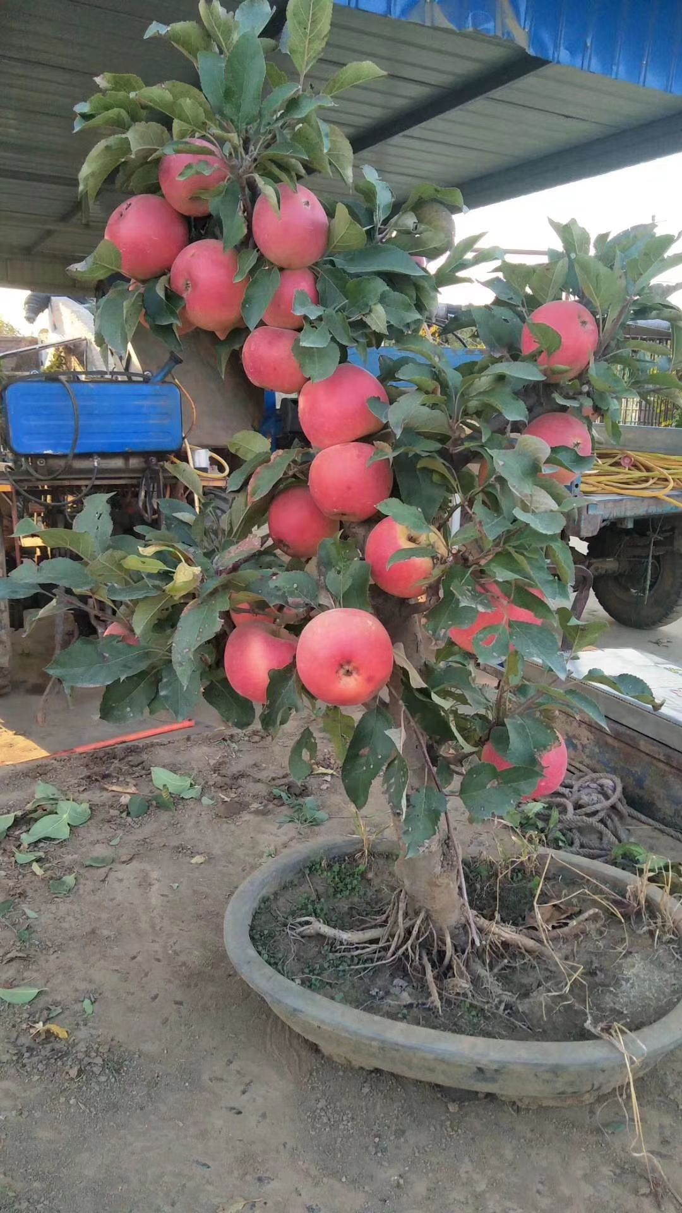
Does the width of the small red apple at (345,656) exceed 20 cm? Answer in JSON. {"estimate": false}
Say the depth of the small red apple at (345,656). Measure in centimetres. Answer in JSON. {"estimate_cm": 81}
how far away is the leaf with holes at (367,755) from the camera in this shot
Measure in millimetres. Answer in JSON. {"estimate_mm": 929}
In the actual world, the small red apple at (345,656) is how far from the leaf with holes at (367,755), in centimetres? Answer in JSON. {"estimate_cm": 15}
